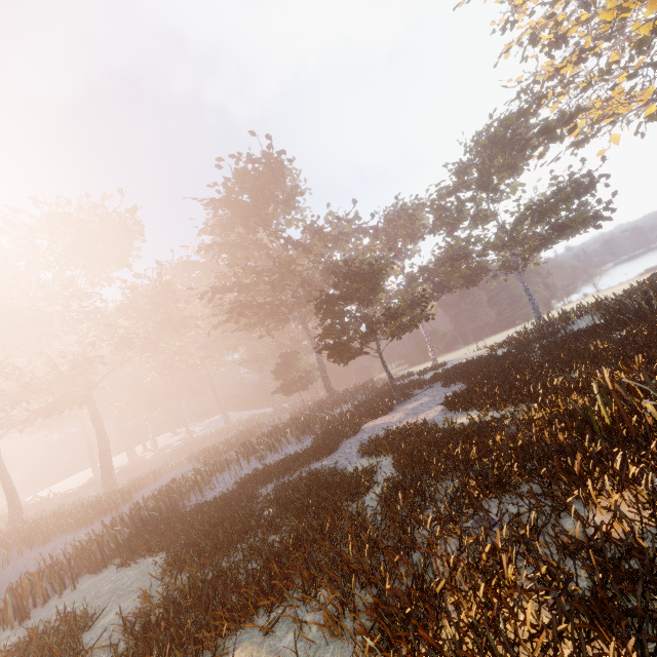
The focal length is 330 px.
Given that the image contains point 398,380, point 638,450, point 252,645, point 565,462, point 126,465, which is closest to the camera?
point 252,645

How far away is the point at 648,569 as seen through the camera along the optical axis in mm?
3012

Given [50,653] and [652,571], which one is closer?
[652,571]

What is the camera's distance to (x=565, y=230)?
92.1ft

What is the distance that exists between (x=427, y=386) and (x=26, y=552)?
91.5 ft

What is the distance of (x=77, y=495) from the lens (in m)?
41.3

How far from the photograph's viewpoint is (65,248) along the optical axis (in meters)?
39.4

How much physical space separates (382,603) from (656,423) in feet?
17.1

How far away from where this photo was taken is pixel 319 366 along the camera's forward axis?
3538cm

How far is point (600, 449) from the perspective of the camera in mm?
5266

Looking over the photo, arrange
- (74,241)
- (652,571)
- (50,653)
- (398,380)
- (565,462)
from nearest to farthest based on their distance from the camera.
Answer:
(652,571) → (565,462) → (50,653) → (398,380) → (74,241)

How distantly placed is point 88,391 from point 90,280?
14.1 m

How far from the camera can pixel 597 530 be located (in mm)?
3791

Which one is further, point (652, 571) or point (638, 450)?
point (638, 450)

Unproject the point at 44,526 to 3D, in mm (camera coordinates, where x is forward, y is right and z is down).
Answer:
(24797, -21426, 14917)

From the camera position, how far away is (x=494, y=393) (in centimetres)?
1120

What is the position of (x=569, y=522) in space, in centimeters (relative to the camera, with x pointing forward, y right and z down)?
(442, 324, 260)

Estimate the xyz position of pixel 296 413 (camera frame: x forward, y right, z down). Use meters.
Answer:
(41.34, -4.07, 10.66)

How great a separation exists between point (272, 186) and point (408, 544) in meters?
36.7

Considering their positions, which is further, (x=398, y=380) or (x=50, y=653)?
(x=398, y=380)

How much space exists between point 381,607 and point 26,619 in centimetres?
1274

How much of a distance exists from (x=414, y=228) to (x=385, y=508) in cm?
3851

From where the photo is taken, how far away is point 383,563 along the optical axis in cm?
502
